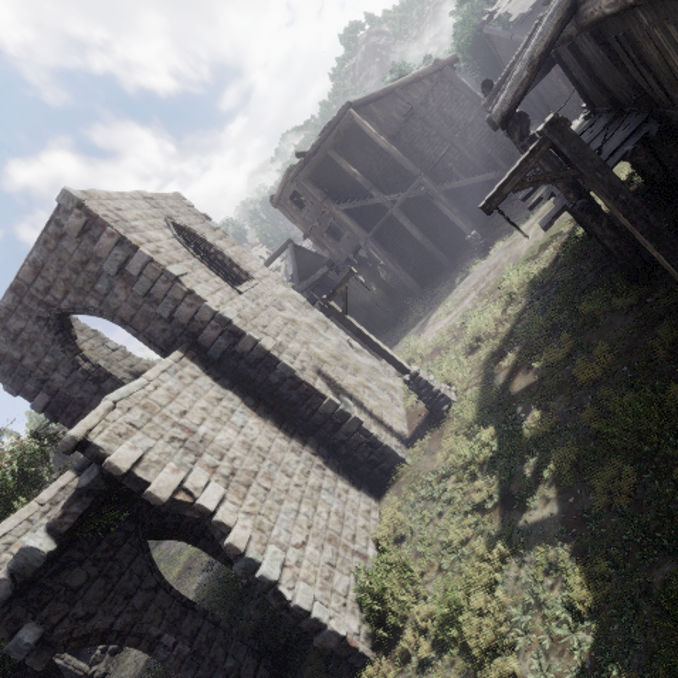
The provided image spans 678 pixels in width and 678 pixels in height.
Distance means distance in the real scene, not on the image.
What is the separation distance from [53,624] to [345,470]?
7075 millimetres

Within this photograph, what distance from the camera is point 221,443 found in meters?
10.5

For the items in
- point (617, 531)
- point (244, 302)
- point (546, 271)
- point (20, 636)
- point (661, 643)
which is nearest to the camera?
point (661, 643)

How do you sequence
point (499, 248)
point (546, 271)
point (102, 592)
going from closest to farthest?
point (102, 592)
point (546, 271)
point (499, 248)

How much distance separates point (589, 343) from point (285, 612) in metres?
8.71

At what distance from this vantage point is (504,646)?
6.75m

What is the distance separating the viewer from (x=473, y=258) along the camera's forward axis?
2362cm

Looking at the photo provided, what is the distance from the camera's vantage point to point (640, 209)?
6.05m

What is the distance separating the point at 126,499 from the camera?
11.7 m

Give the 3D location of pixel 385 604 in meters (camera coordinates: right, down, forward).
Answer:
(0.98, 5.52, 9.23)

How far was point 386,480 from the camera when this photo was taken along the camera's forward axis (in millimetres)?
13347

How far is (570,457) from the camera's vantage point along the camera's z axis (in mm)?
8182

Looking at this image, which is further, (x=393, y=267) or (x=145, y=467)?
(x=393, y=267)

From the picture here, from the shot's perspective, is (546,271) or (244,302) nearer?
(244,302)

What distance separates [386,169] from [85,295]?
1995 cm

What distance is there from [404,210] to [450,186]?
3.68m

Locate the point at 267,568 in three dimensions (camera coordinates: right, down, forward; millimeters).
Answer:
(-1288, 4228, 8424)

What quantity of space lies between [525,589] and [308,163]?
80.1 feet

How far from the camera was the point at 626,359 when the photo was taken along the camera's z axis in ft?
29.1

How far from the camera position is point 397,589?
9.61 meters

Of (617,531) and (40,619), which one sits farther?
(40,619)

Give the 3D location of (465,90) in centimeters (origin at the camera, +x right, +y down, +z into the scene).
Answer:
(719, -1393, 2523)

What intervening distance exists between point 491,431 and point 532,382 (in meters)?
1.72
